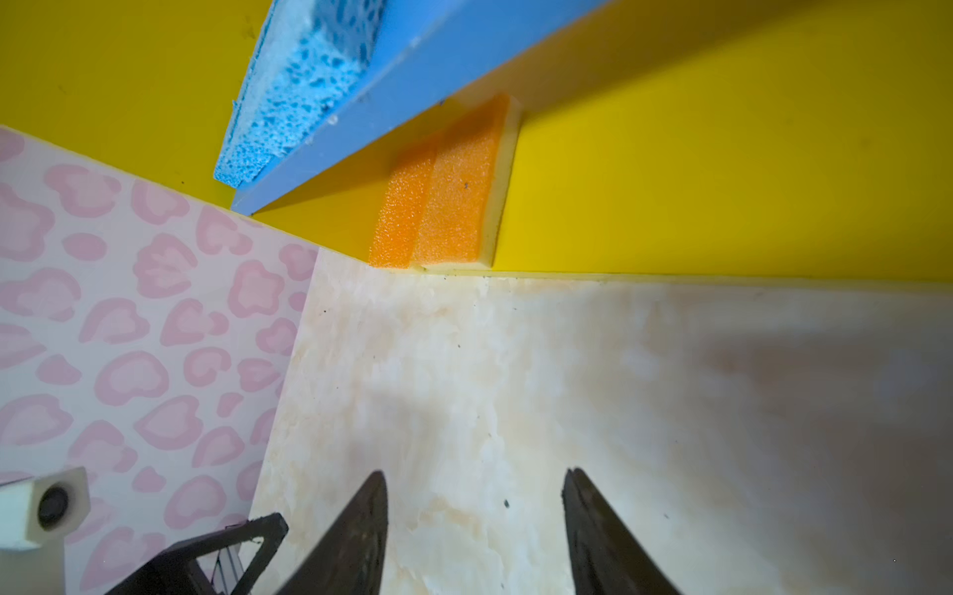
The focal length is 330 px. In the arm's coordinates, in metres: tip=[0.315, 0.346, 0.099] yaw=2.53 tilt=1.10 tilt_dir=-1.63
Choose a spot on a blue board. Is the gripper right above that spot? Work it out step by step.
Blue board: at (444, 42)
Where the gripper would land: (613, 472)
Gap right in the image ≈ 0.047 m, after correcting for the viewing angle (in raw pixels, the point is left of the landing spot)
Gap up in the image ≈ 0.072 m
Image right, in the arm's axes = (cos(yaw), sin(yaw)) = (cos(2.53), sin(2.53)) = (-0.819, 0.574)
Image up, in the arm's axes = (-sin(yaw), cos(yaw)) = (-0.574, -0.819)
Move = gap right × image right + gap up × image up = 0.047 × (-0.819, 0.574) + 0.072 × (-0.574, -0.819) = (-0.080, -0.032) m
Goal = tip + move = (0.315, 0.346) + (-0.080, -0.032) = (0.235, 0.314) m
Length of the move = √((-0.080)² + (-0.032)²) = 0.086 m
Lined up (within 0.02 m)? 0.086 ≥ 0.02, so no
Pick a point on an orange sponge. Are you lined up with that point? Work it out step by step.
Orange sponge: at (442, 211)
Where the gripper would land: (613, 472)
Gap right in the image ≈ -0.085 m
Gap up in the image ≈ 0.161 m
Image right, in the arm's axes = (cos(yaw), sin(yaw)) = (cos(2.53), sin(2.53)) = (-0.819, 0.574)
Image up, in the arm's axes = (-sin(yaw), cos(yaw)) = (-0.574, -0.819)
Move = gap right × image right + gap up × image up = -0.085 × (-0.819, 0.574) + 0.161 × (-0.574, -0.819) = (-0.023, -0.181) m
Goal = tip + move = (0.315, 0.346) + (-0.023, -0.181) = (0.292, 0.165) m
Length of the move = √((-0.023)² + (-0.181)²) = 0.182 m
Lined up (within 0.02 m)? 0.182 ≥ 0.02, so no
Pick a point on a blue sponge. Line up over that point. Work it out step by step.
Blue sponge: at (315, 40)
Where the gripper would land: (613, 472)
Gap right in the image ≈ 0.020 m, after correcting for the viewing angle (in raw pixels, the point is left of the landing spot)
Gap up in the image ≈ 0.087 m
Image right, in the arm's axes = (cos(yaw), sin(yaw)) = (cos(2.53), sin(2.53)) = (-0.819, 0.574)
Image up, in the arm's axes = (-sin(yaw), cos(yaw)) = (-0.574, -0.819)
Move = gap right × image right + gap up × image up = 0.020 × (-0.819, 0.574) + 0.087 × (-0.574, -0.819) = (-0.066, -0.060) m
Goal = tip + move = (0.315, 0.346) + (-0.066, -0.060) = (0.249, 0.286) m
Length of the move = √((-0.066)² + (-0.060)²) = 0.089 m
Lined up before the move (within 0.02 m)? 0.089 ≥ 0.02, so no
